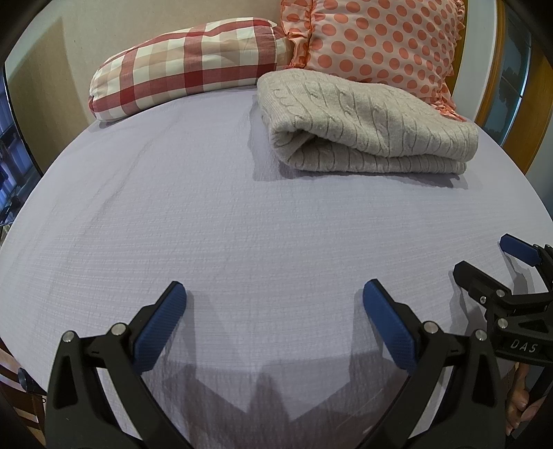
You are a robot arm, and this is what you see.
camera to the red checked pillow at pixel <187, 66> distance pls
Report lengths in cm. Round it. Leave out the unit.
26
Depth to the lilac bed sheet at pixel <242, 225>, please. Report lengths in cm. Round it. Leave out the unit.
14
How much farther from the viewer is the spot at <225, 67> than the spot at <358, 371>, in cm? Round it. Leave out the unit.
20
